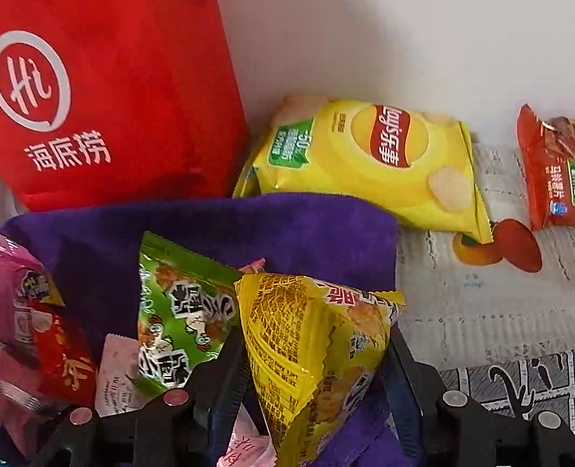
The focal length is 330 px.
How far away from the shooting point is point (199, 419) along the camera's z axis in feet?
0.23

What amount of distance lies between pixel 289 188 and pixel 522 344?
19.1cm

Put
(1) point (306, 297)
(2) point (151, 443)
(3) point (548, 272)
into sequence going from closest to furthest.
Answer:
(2) point (151, 443)
(1) point (306, 297)
(3) point (548, 272)

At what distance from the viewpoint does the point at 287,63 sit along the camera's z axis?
0.26m

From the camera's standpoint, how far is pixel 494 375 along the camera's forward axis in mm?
153

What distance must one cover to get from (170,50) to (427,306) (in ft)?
0.71

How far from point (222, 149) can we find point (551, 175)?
274 mm

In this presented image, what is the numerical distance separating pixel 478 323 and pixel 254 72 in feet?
0.87

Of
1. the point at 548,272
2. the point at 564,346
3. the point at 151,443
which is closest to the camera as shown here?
the point at 151,443

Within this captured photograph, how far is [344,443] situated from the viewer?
129 mm

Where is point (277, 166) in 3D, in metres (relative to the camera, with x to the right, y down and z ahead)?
(-0.007, -0.046, 0.225)

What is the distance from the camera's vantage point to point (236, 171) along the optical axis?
0.27m

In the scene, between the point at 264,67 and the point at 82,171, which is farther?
the point at 264,67

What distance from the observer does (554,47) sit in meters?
0.19

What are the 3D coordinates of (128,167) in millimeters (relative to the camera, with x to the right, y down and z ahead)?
(-111, -46, 208)

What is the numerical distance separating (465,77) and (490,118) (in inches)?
2.20

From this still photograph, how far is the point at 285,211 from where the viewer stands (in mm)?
215

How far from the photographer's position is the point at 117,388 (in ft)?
0.53

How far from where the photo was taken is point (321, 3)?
213 millimetres

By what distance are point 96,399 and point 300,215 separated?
180mm

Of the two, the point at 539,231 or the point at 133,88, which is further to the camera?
the point at 539,231

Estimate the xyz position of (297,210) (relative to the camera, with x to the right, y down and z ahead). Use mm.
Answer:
(6, -15, 213)

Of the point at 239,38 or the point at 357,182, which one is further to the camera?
the point at 239,38
